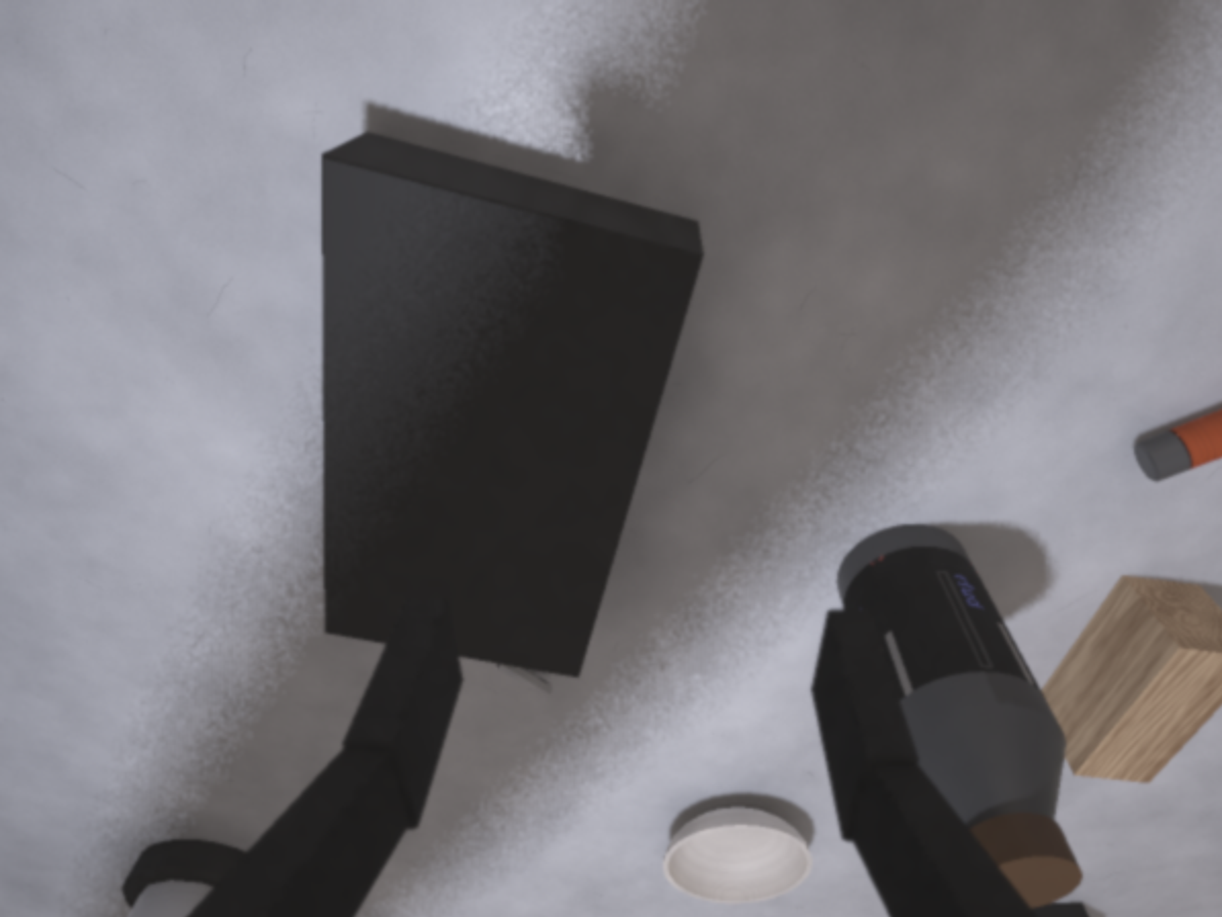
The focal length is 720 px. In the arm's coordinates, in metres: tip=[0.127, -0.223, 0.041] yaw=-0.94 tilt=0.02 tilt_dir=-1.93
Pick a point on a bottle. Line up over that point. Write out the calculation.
Bottle: pixel (967, 701)
Where the gripper would land: (648, 342)
Error right in the picture ≈ 0.103 m
Error up in the picture ≈ -0.096 m
Picture right, in the arm's axes = (cos(yaw), sin(yaw)) = (cos(-0.94), sin(-0.94)) = (0.590, -0.808)
Picture up, in the arm's axes = (-sin(yaw), cos(yaw)) = (0.808, 0.590)
Move = error right × picture right + error up × picture up = 0.103 × (0.590, -0.808) + (-0.096) × (0.808, 0.590) = (-0.017, -0.140) m
Goal = tip + move = (0.127, -0.223) + (-0.017, -0.140) = (0.110, -0.363) m
Length of the move = √((-0.017)² + (-0.140)²) = 0.141 m
Lined up already (within 0.02 m)? 0.141 ≥ 0.02, so no
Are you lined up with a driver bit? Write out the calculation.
Driver bit: pixel (527, 678)
Where the gripper would land: (648, 342)
Error right in the picture ≈ -0.058 m
Error up in the picture ≈ -0.189 m
Picture right, in the arm's axes = (cos(yaw), sin(yaw)) = (cos(-0.94), sin(-0.94)) = (0.590, -0.808)
Picture up, in the arm's axes = (-sin(yaw), cos(yaw)) = (0.808, 0.590)
Move = error right × picture right + error up × picture up = -0.058 × (0.590, -0.808) + (-0.189) × (0.808, 0.590) = (-0.187, -0.065) m
Goal = tip + move = (0.127, -0.223) + (-0.187, -0.065) = (-0.060, -0.288) m
Length of the move = √((-0.187)² + (-0.065)²) = 0.198 m
Lined up (within 0.02 m)? 0.198 ≥ 0.02, so no
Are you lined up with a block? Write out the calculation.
Block: pixel (1145, 678)
Where the gripper would land: (648, 342)
Error right in the picture ≈ 0.207 m
Error up in the picture ≈ -0.142 m
Picture right, in the arm's axes = (cos(yaw), sin(yaw)) = (cos(-0.94), sin(-0.94)) = (0.590, -0.808)
Picture up, in the arm's axes = (-sin(yaw), cos(yaw)) = (0.808, 0.590)
Move = error right × picture right + error up × picture up = 0.207 × (0.590, -0.808) + (-0.142) × (0.808, 0.590) = (0.007, -0.251) m
Goal = tip + move = (0.127, -0.223) + (0.007, -0.251) = (0.134, -0.474) m
Length of the move = √(0.007² + (-0.251)²) = 0.251 m
Lined up (within 0.02 m)? 0.251 ≥ 0.02, so no
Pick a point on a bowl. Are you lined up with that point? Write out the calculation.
Bowl: pixel (737, 856)
Where the gripper would land: (648, 342)
Error right in the picture ≈ 0.059 m
Error up in the picture ≈ -0.351 m
Picture right, in the arm's axes = (cos(yaw), sin(yaw)) = (cos(-0.94), sin(-0.94)) = (0.590, -0.808)
Picture up, in the arm's axes = (-sin(yaw), cos(yaw)) = (0.808, 0.590)
Move = error right × picture right + error up × picture up = 0.059 × (0.590, -0.808) + (-0.351) × (0.808, 0.590) = (-0.249, -0.255) m
Goal = tip + move = (0.127, -0.223) + (-0.249, -0.255) = (-0.122, -0.478) m
Length of the move = √((-0.249)² + (-0.255)²) = 0.356 m
Lined up (within 0.02 m)? 0.356 ≥ 0.02, so no
